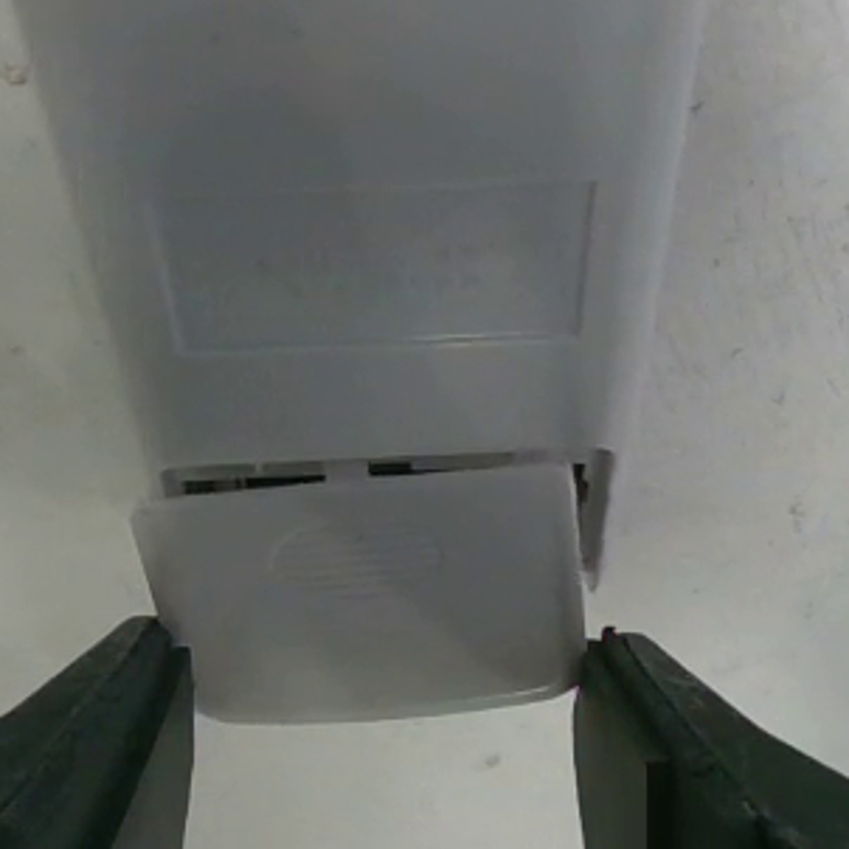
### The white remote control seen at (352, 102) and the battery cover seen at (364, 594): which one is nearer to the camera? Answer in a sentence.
Of the white remote control seen at (352, 102) and the battery cover seen at (364, 594), the one in front from the camera's view is the white remote control.

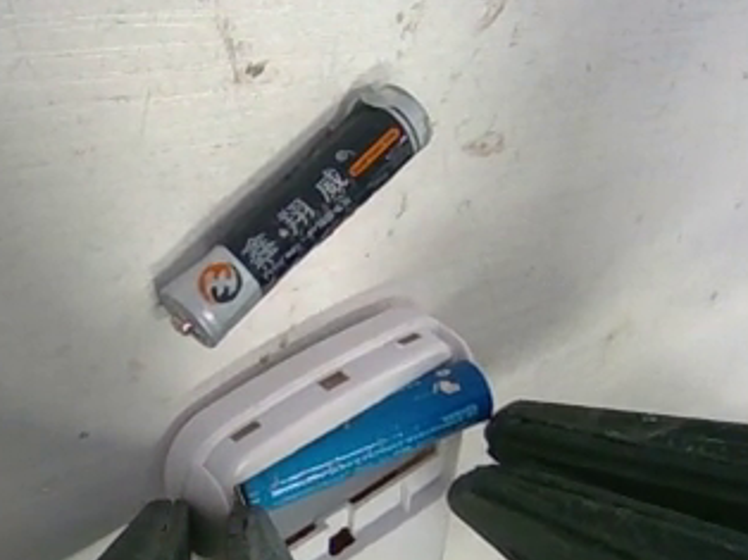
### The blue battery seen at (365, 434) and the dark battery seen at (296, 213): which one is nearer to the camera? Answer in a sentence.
Of the blue battery seen at (365, 434) and the dark battery seen at (296, 213), the one in front from the camera's view is the dark battery.

